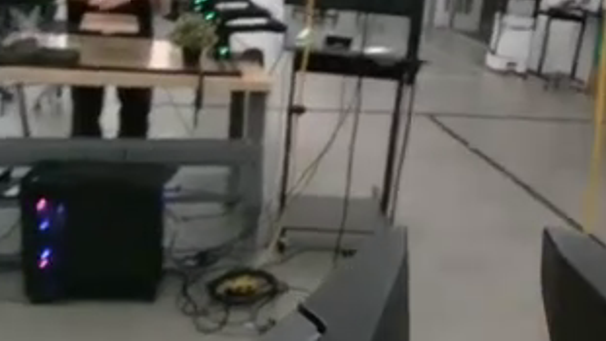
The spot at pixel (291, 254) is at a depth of 10 ft.
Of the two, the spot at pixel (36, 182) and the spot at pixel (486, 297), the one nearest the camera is the spot at pixel (36, 182).
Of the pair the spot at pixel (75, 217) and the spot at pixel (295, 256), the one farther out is the spot at pixel (295, 256).
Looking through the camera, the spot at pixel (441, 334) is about 8 ft away.
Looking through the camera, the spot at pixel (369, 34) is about 9 ft away.
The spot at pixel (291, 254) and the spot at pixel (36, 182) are 4 ft apart.
